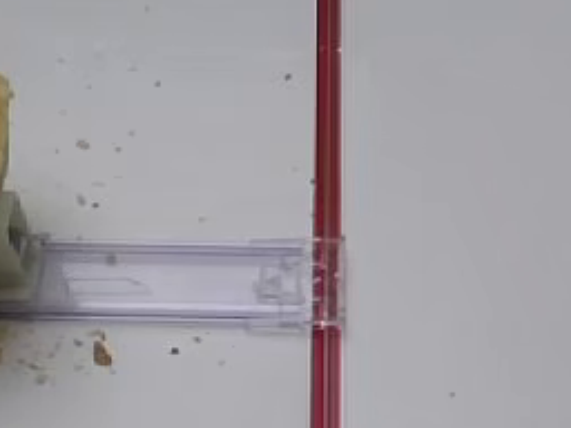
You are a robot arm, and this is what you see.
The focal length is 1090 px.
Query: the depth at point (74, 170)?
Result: 0.446 meters or so.
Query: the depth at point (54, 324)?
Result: 0.400 meters or so.
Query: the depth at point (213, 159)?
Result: 0.450 meters or so.
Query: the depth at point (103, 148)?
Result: 0.454 meters or so.
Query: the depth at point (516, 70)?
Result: 0.482 meters or so.
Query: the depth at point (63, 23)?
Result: 0.502 meters or so.
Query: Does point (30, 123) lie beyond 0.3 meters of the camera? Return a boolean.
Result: True
